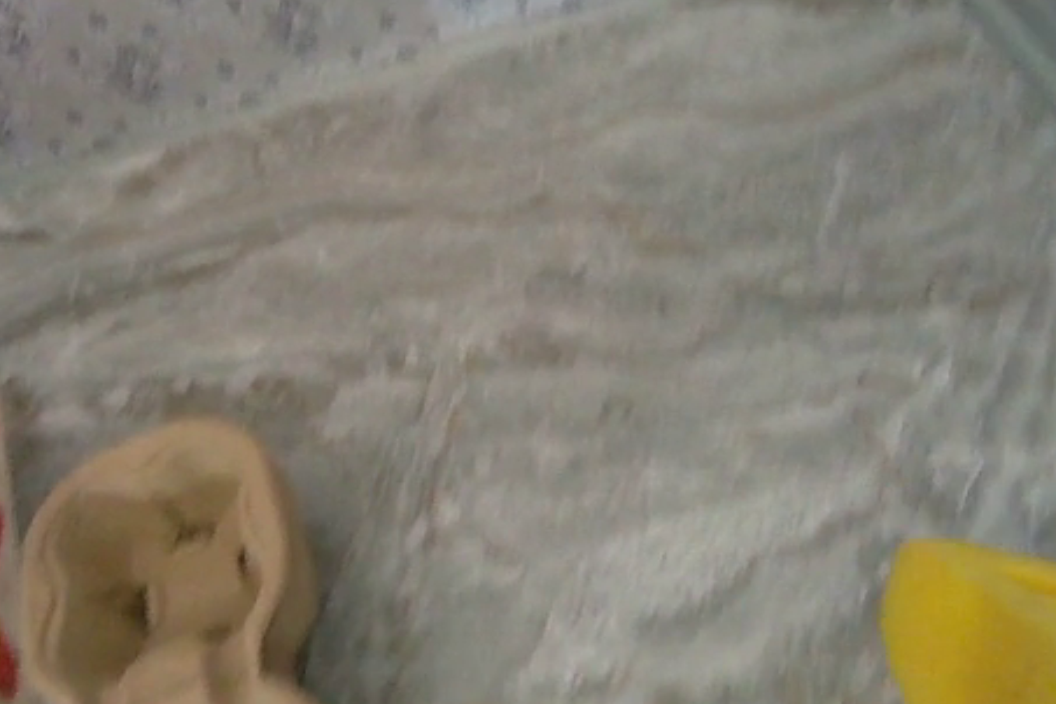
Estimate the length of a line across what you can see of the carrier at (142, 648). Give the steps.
Real span ≈ 10.5 cm
Endpoints: (31, 680), (318, 599)
Span in the image = √((318 - 31)² + (680 - 599)²) = 298 px
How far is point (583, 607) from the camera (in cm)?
35.7
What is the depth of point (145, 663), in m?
0.319
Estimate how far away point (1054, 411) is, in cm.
35.1
